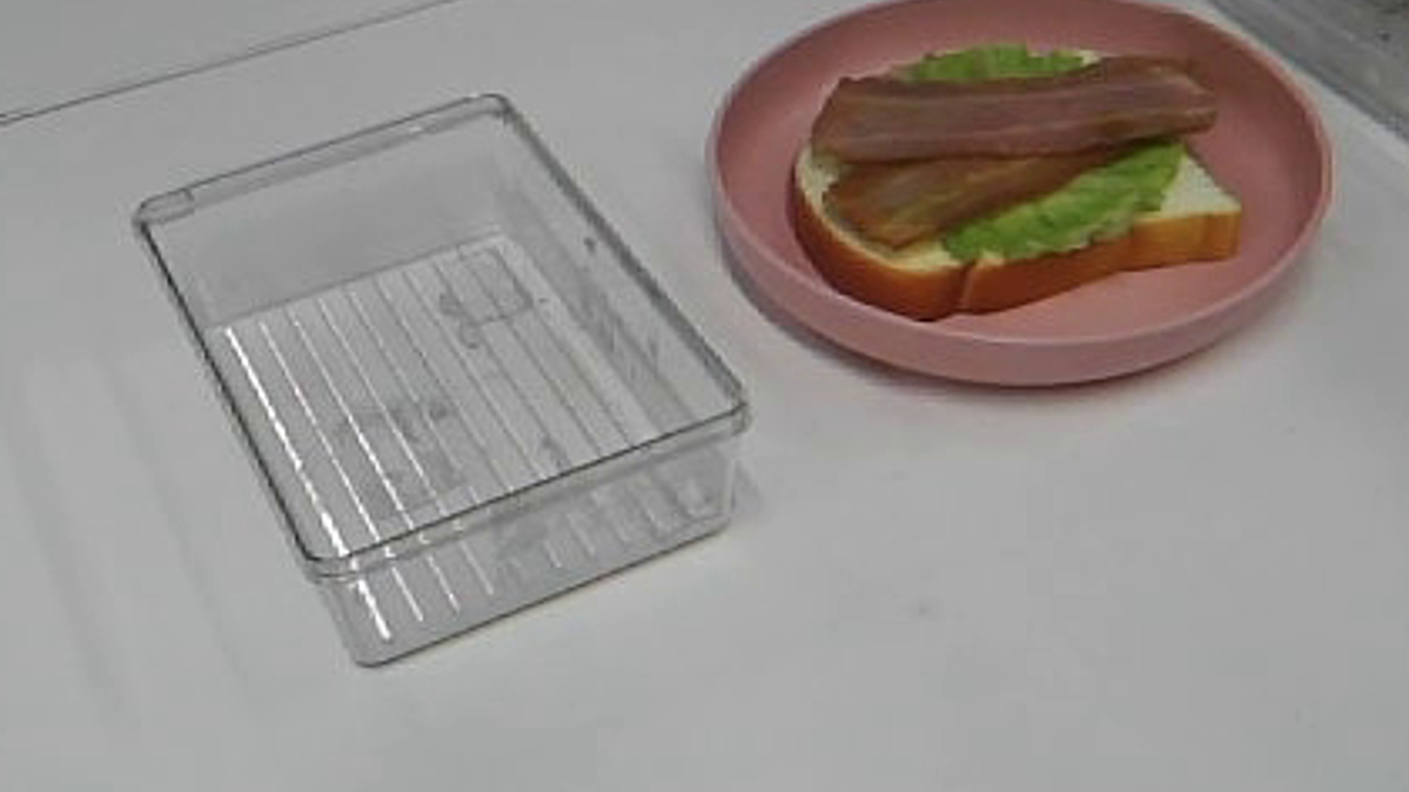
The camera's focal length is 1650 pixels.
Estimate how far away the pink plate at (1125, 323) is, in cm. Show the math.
Real size ≈ 20.4 cm
Opposite edges: (716, 186), (1330, 186)
Size in pixels = 1330 - 716 = 614 px
Distance from the camera = focal length * real size / size in pixels = 1650 * 20.4 / 614 = 54.8 cm
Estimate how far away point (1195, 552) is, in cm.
48.4
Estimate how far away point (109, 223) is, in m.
0.62
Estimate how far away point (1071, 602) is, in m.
0.47
